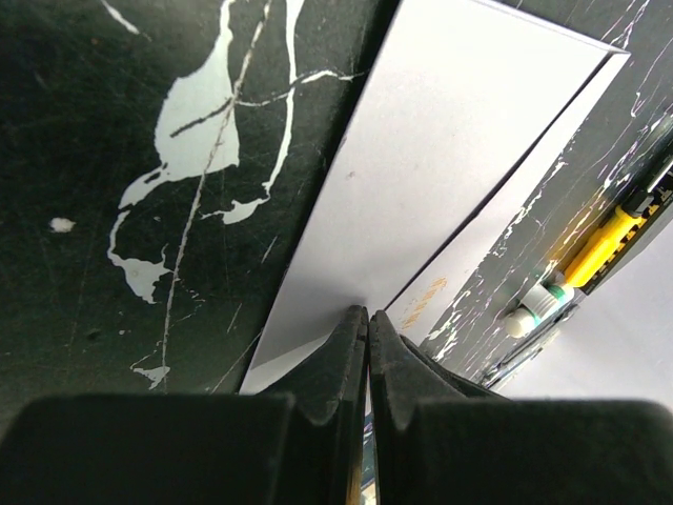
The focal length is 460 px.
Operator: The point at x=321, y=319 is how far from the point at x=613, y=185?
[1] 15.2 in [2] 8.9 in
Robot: [2]
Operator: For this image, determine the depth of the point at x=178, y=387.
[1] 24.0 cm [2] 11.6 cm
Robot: [2]
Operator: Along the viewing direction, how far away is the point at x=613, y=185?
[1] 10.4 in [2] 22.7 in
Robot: [1]
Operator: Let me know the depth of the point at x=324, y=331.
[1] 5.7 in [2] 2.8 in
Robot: [1]
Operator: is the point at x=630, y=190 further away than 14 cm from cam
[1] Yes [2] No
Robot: [1]
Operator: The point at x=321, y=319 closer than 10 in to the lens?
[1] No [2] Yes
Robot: [2]
